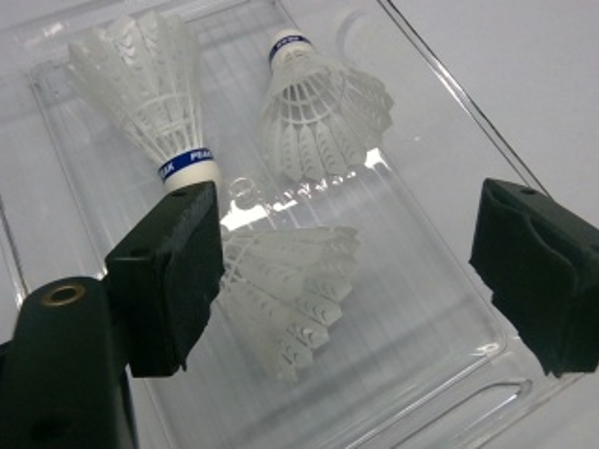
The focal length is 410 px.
lens-to-pixel (90, 146) distance: 21.7 cm.
pixel (566, 191) range from camera: 21.4 cm.
pixel (292, 395) camera depth: 17.5 cm.
range to pixel (431, 232): 20.4 cm.
front-most of pixel (569, 25), pixel (75, 193): Pixel (75, 193).
